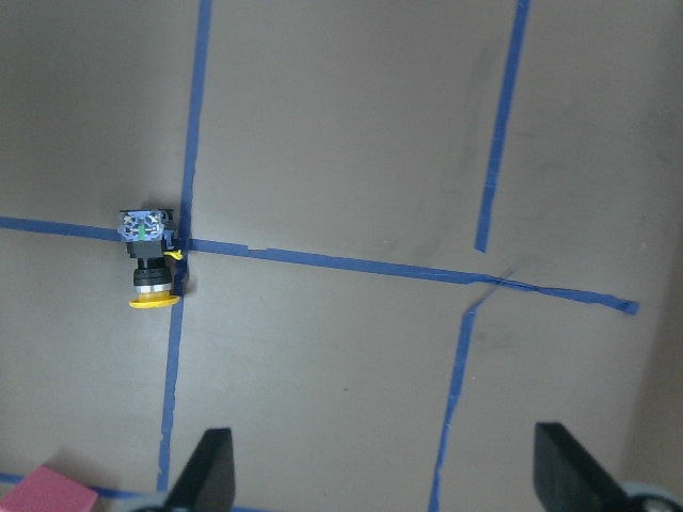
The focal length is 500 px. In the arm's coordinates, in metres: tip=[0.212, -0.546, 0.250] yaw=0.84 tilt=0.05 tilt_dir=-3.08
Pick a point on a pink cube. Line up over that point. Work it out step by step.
Pink cube: pixel (46, 491)
Spot straight below the gripper: (372, 306)
Error right in the image ≈ -0.283 m
Error up in the image ≈ -0.153 m
Image right, in the arm's axes = (cos(yaw), sin(yaw)) = (cos(0.84), sin(0.84)) = (0.667, 0.745)
Image up, in the arm's axes = (-sin(yaw), cos(yaw)) = (-0.745, 0.667)
Move = error right × image right + error up × image up = -0.283 × (0.667, 0.745) + (-0.153) × (-0.745, 0.667) = (-0.075, -0.313) m
Goal = tip + move = (0.212, -0.546) + (-0.075, -0.313) = (0.137, -0.859) m
Length of the move = √((-0.075)² + (-0.313)²) = 0.322 m
Lined up to begin with (within 0.02 m)? 0.322 ≥ 0.02, so no
